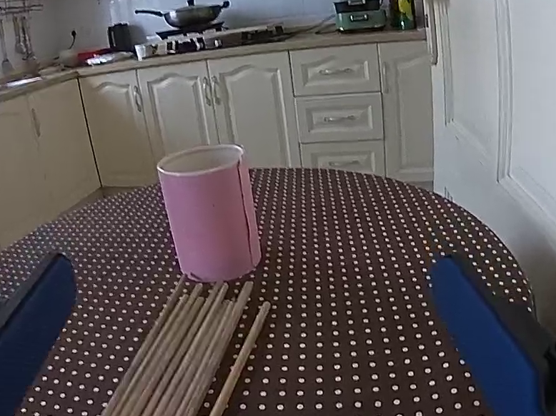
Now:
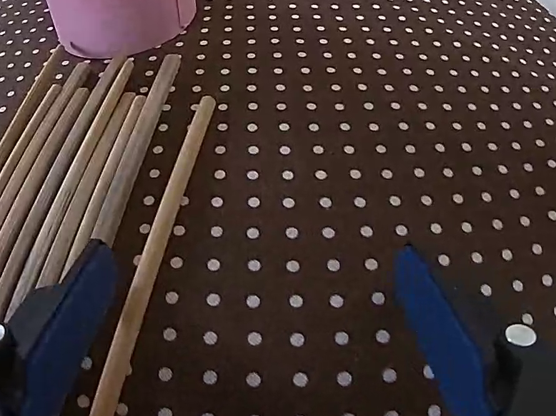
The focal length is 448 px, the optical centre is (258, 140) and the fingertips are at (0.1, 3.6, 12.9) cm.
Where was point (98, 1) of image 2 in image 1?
[207, 251]
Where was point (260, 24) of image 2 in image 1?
[300, 266]
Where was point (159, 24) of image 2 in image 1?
[241, 265]
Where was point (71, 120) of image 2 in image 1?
[193, 316]
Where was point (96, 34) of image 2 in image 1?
[205, 269]
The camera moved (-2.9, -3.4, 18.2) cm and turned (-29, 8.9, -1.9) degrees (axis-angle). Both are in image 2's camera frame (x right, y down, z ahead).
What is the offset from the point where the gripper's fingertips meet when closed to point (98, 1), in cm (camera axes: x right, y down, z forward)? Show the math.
In image 1: (207, 251)
Lens distortion: too large to triangulate
Depth by eye ~ 20.8 cm
Right of the camera ~ -8.1 cm
Down from the camera ~ -7.0 cm
Offset = (right, down, depth) - fingertips = (-8.1, -7.0, 20.8) - (0.1, 3.6, 12.9) = (-8.2, -10.6, 7.9) cm
Between the fingers? no
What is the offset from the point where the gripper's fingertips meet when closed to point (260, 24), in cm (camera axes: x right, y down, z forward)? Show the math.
In image 1: (300, 266)
Lens distortion: too large to triangulate
Depth by eye ~ 24.6 cm
Right of the camera = (x - centre x) * depth / focal length = (260 - 258) * 24.6 / 448 = 0.1 cm
Down from the camera = (y - centre y) * depth / focal length = (24 - 140) * 24.6 / 448 = -6.4 cm
Offset = (right, down, depth) - fingertips = (0.1, -6.4, 24.6) - (0.1, 3.6, 12.9) = (0.0, -10.0, 11.7) cm
Between the fingers? no
